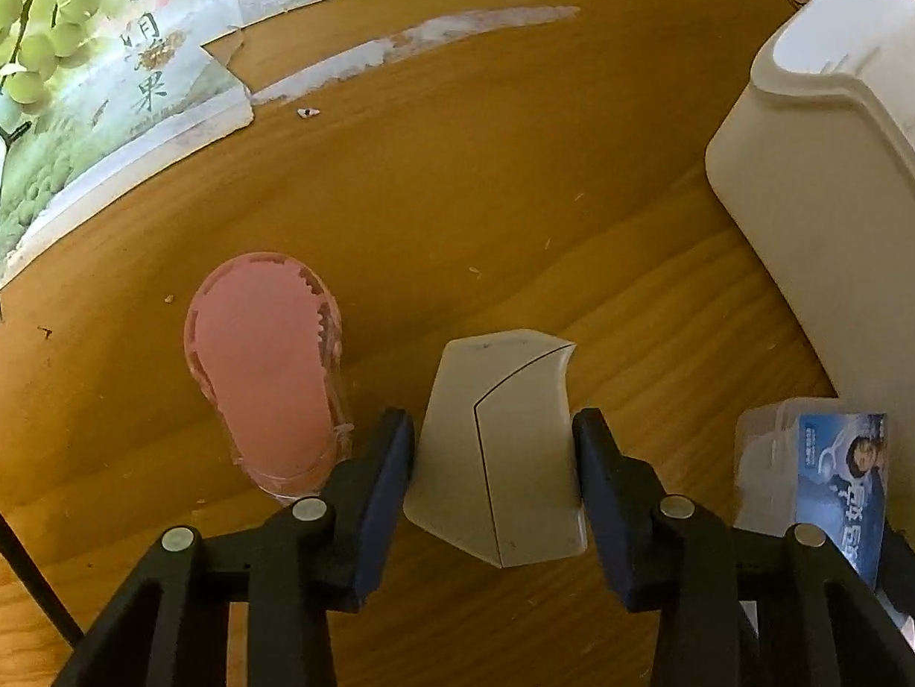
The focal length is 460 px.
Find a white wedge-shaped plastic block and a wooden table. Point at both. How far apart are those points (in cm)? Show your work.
White wedge-shaped plastic block: at (500, 446), depth ≈ 10.5 cm
Wooden table: at (488, 194), depth ≈ 15.2 cm
Offset across the image ≈ 7.1 cm
Depth offset = 15.2 − 10.5 = 4.7 cm
Distance = √(offset across the image² + depth offset²) = √(7.1² + 4.7²) = 8.5 cm
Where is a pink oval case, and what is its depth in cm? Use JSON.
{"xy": [267, 371], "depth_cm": 11.1}
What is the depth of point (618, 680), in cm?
11.0
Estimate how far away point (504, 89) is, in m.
0.166
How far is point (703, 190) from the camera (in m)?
0.165
